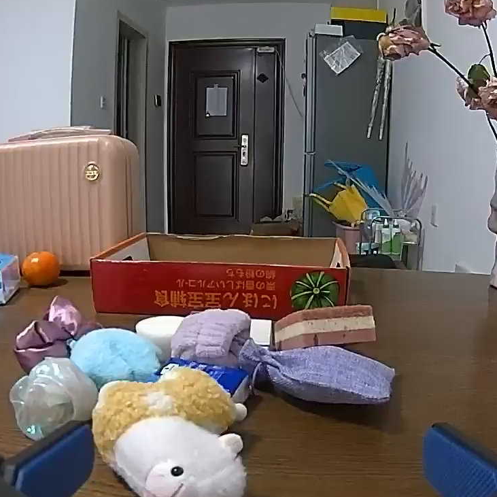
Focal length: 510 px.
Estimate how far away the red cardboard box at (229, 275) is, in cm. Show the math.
True size ≈ 32.9 cm
Opposite edges: (89, 270), (351, 281)
Size in pixels = √((351 − 89)² + (281 − 270)²) = 262 px
Distance from the camera = focal length × true size ÷ size in pixels = 510 × 32.9 ÷ 262 = 64.0 cm
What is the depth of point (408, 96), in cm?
253.3
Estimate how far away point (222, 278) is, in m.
0.610
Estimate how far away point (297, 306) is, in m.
0.612
